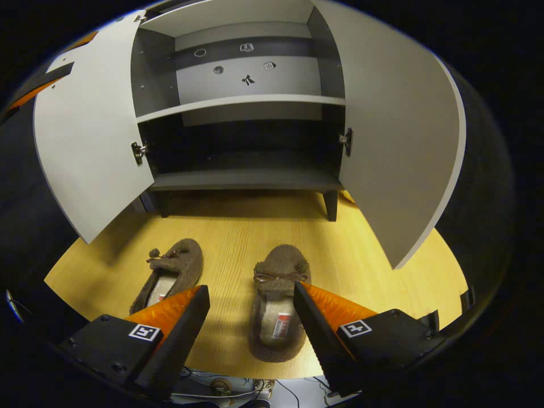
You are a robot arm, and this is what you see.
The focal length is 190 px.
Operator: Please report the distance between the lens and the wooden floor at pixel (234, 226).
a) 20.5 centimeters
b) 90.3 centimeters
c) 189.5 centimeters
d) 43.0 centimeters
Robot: d)
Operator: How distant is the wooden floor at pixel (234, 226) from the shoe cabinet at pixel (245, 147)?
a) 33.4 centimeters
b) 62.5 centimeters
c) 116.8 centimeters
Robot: a)
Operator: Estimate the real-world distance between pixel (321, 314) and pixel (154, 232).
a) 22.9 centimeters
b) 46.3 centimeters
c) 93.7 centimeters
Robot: b)
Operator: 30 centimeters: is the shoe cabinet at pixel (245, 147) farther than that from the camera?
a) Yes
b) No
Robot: a)
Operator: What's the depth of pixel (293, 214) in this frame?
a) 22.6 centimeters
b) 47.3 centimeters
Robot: b)
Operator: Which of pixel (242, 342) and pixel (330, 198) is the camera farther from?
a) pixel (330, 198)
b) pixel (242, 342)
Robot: a)
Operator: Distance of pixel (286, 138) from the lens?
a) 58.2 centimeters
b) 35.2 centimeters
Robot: a)
